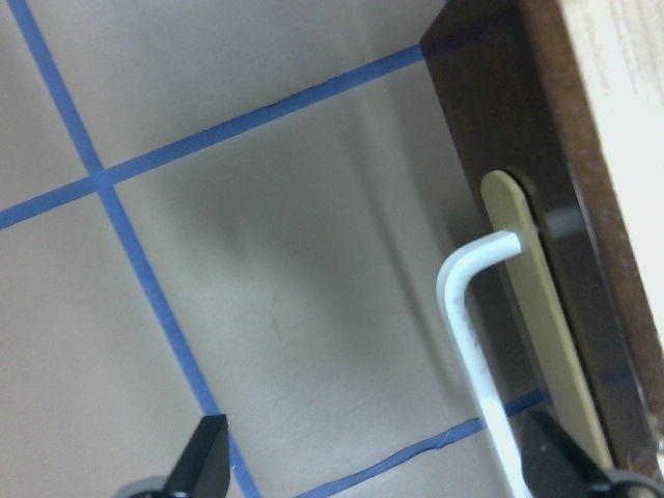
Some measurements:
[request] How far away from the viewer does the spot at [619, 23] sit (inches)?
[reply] About 6.0 in.
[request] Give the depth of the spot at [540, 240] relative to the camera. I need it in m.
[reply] 0.203 m or so.
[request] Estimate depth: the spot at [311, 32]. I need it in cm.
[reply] I'd say 29.3 cm.
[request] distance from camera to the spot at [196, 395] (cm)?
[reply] 32.1 cm.
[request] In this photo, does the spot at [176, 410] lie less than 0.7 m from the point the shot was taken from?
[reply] yes
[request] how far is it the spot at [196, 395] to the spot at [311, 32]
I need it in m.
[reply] Estimated: 0.243 m.
